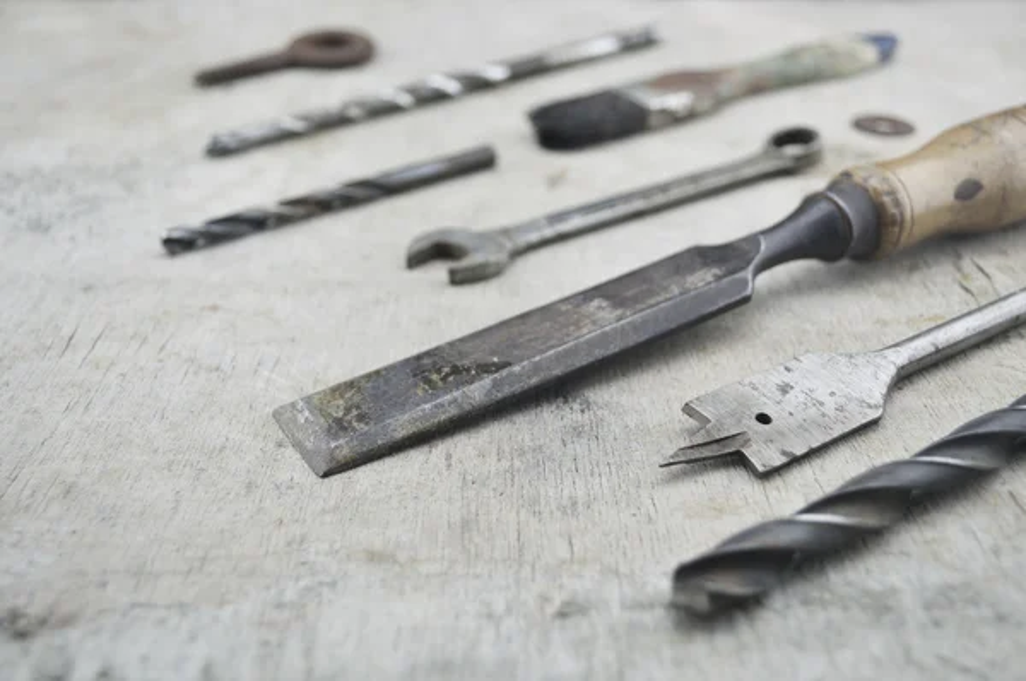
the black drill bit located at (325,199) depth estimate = 369 millimeters
